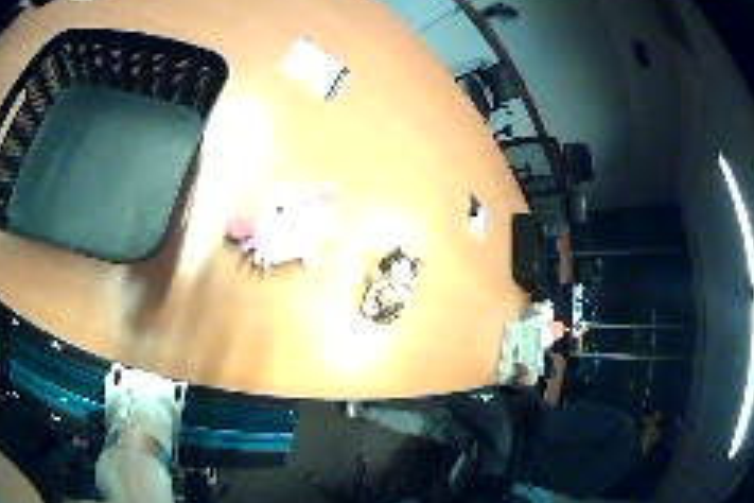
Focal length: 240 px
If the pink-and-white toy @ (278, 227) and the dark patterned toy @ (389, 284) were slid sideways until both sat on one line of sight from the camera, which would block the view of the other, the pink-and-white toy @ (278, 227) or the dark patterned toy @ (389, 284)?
the pink-and-white toy
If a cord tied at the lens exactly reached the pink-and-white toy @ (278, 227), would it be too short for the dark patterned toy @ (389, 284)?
yes
